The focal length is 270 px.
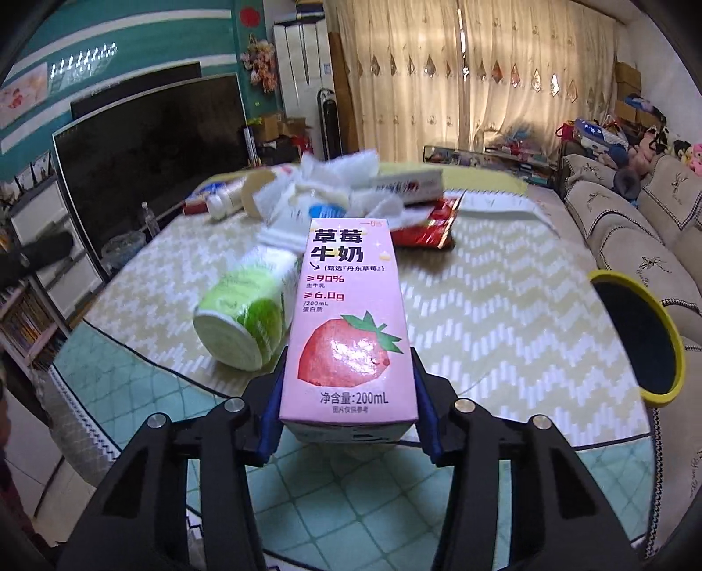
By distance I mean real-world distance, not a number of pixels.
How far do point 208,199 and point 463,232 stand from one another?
14.07 inches

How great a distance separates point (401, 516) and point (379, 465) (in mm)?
32

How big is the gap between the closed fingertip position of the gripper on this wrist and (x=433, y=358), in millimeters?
66

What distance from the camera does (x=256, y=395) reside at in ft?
0.26

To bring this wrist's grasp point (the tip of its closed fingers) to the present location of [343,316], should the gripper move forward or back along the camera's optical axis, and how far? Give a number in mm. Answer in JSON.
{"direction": "back", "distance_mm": 26}

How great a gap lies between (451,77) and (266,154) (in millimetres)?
1920

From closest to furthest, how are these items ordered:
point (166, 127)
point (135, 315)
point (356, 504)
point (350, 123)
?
point (356, 504) < point (135, 315) < point (166, 127) < point (350, 123)

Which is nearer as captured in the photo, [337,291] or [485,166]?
[337,291]

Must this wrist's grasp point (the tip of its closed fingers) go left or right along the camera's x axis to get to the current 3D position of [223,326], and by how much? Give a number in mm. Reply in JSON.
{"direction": "left", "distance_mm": 72}

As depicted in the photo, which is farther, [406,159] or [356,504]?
[406,159]

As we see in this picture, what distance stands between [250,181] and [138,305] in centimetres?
21.4

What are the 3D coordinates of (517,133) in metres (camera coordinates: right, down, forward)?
(1.629, -1.489, 1.916)

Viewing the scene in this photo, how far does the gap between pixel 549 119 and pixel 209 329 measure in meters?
2.96

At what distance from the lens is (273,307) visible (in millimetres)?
160

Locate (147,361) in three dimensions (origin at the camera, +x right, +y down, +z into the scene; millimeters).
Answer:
(-174, 63, 179)

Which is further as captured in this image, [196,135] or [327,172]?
[196,135]

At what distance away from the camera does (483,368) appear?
0.15 meters

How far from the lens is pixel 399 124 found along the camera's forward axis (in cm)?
237.2

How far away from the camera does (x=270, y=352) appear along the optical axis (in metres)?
0.16

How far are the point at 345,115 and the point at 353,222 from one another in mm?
2762

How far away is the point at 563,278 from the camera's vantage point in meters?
0.20

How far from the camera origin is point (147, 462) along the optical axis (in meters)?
0.04

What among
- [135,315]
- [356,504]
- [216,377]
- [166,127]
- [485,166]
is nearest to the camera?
[356,504]

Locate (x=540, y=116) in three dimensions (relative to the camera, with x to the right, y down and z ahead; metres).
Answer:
(1.821, -1.625, 1.669)

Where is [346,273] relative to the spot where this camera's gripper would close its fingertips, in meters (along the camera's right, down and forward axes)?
(-0.002, -0.043, -0.011)

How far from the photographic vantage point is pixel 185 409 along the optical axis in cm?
14.6

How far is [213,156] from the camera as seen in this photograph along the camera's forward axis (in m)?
1.61
